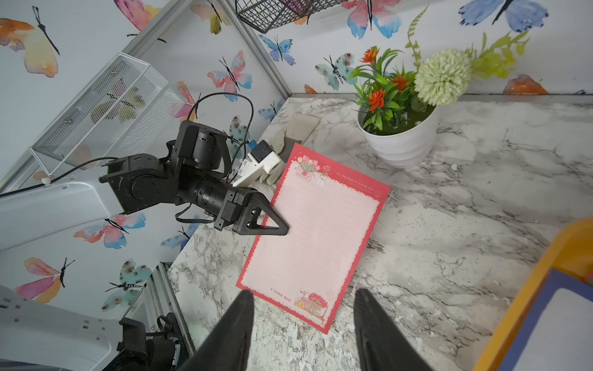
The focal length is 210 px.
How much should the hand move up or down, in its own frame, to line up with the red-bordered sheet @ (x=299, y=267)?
Down: 16.6 cm.
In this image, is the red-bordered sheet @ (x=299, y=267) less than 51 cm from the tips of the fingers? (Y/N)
Y.
